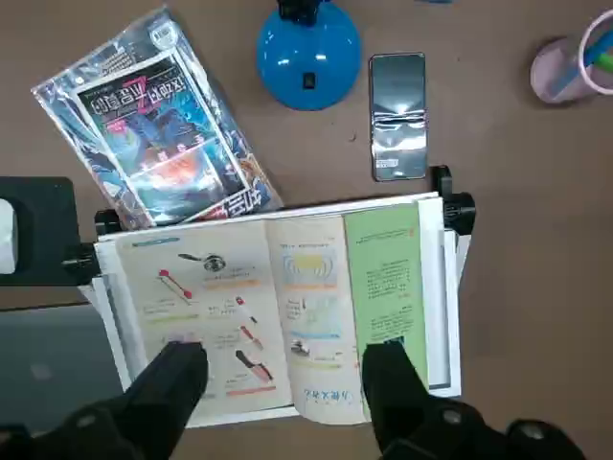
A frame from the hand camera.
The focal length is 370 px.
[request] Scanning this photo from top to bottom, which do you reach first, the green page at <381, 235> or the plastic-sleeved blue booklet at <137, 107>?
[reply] the plastic-sleeved blue booklet
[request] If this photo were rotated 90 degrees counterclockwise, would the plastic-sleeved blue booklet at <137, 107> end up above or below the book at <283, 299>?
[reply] below
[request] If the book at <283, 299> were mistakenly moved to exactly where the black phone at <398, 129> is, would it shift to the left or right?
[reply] right
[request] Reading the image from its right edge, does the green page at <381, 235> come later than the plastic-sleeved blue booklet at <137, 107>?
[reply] no
